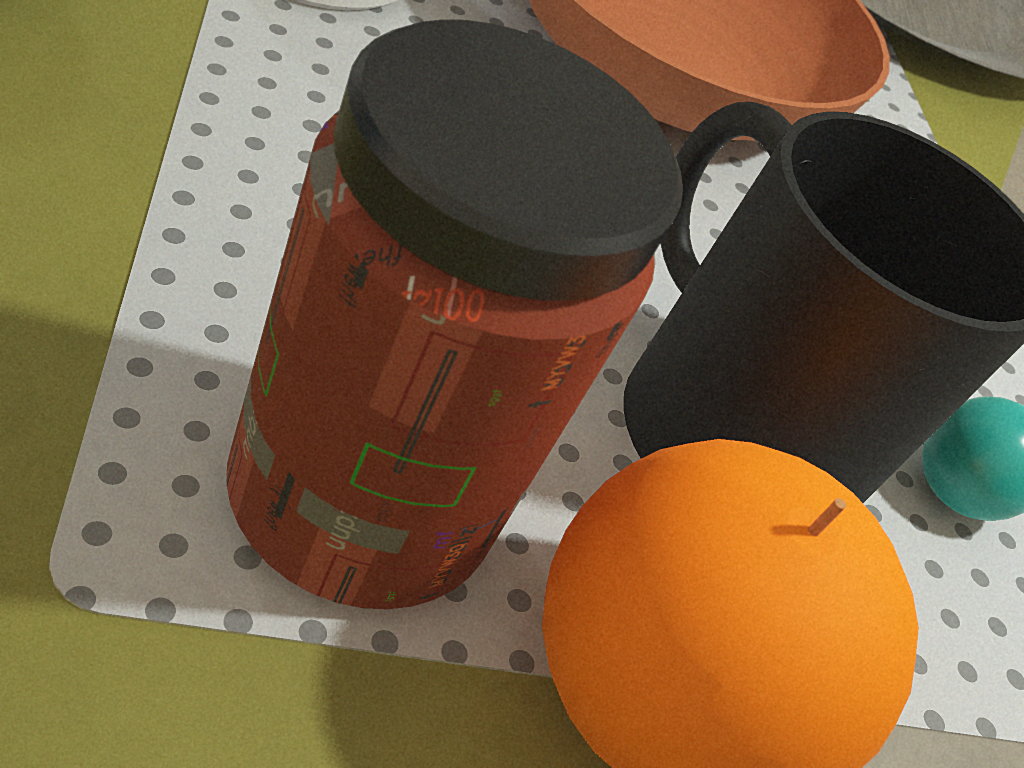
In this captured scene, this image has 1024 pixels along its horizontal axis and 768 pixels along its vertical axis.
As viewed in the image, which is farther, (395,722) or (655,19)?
(655,19)

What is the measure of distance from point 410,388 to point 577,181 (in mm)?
48

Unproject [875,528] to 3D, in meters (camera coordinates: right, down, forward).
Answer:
(0.078, 0.031, 0.240)

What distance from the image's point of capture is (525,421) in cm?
21.6

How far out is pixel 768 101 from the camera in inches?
15.91

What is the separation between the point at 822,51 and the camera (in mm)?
499

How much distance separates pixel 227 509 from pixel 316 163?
104 millimetres

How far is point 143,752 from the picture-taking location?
22.9 cm

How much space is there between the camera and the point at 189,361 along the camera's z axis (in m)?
0.30

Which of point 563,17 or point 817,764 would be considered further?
point 563,17

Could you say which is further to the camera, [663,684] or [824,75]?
[824,75]

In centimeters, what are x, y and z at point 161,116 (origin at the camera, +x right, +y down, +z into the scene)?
(-11.3, -8.6, 35.7)

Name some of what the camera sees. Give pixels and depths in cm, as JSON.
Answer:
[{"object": "mug", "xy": [818, 312], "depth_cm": 26.9}]

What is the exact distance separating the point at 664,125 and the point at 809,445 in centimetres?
20.8

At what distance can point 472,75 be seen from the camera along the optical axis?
205mm

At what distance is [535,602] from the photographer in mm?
285

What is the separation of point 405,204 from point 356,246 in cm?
1.5

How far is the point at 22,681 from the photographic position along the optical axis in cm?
23.0
